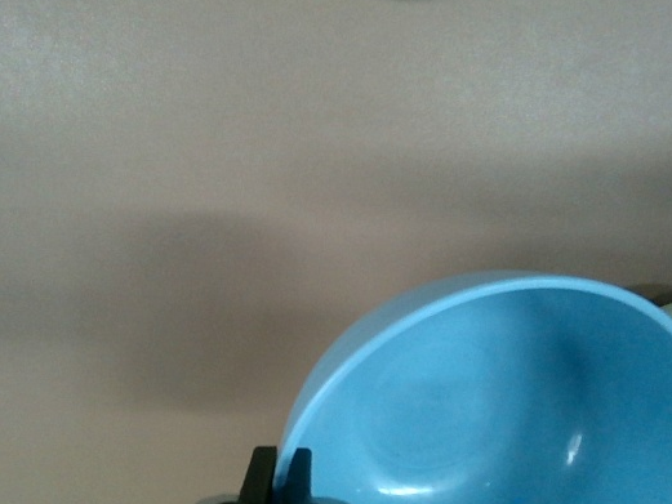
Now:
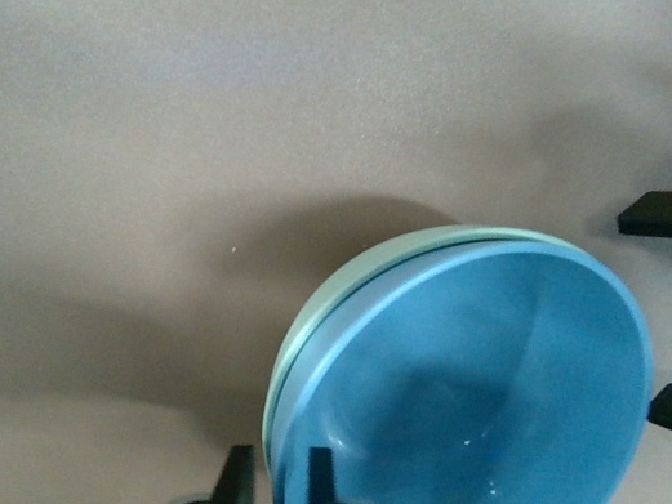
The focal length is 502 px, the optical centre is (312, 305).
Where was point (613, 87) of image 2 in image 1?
out of view
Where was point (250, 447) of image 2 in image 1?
on the gripper
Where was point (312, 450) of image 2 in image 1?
on the gripper
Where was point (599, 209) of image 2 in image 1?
out of view
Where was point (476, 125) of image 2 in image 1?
out of view
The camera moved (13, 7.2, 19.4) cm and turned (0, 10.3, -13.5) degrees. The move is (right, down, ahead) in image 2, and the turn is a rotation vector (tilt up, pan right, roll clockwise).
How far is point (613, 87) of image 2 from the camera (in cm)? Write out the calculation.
In image 1: out of view, so can't triangulate
Depth ≈ 18.6 cm
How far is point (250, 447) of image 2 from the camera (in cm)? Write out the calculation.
In image 1: it moves with the camera, so can't triangulate
Depth ≈ 16.0 cm
